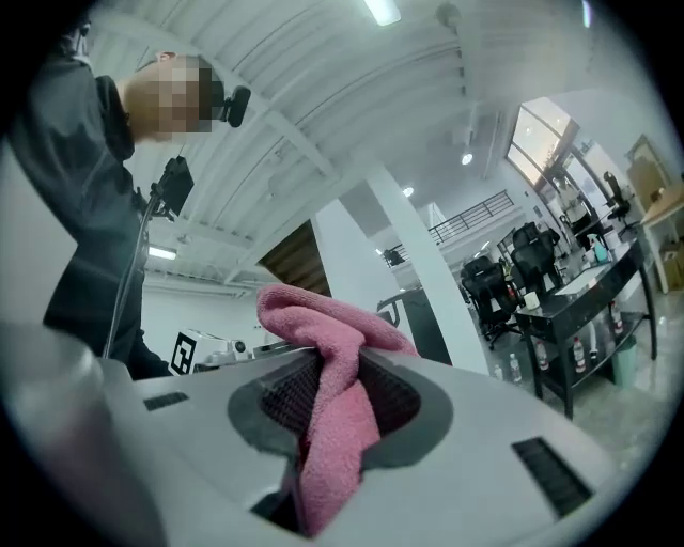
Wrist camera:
Operator: What's the depth to the spot at x=469, y=213 (feet)?
Robot: 18.1 ft
Operator: Give the depth of the spot at x=267, y=189 relative to the camera. In feet, please.
Robot: 5.8 ft
Operator: Say the depth of the spot at x=224, y=143. In feet, please.
Robot: 3.6 ft
Operator: The spot at x=280, y=274 and the spot at x=232, y=231: which one is nearer to the camera?
Robot: the spot at x=232, y=231
Operator: The spot at x=224, y=305 is how far from the camera (feet)?
Robot: 10.2 ft
Operator: How far is the spot at x=267, y=189 away from the spot at x=232, y=231 (feet)?
Robot: 3.1 ft
